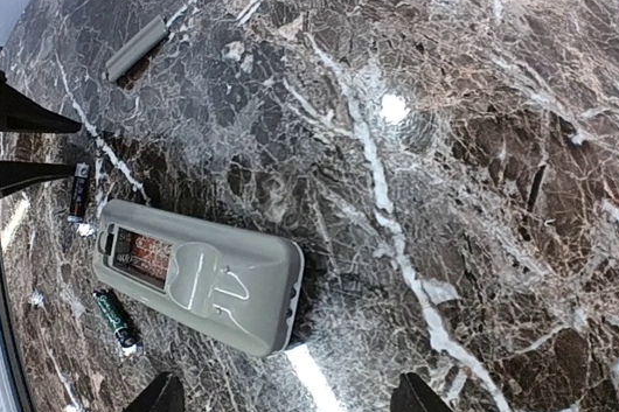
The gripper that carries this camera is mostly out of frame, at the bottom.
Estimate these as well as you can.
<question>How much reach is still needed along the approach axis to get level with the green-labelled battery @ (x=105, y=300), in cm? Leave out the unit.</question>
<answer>10.6</answer>
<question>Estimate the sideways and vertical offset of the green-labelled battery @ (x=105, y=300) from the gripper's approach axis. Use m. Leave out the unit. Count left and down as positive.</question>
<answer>0.110, 0.066</answer>
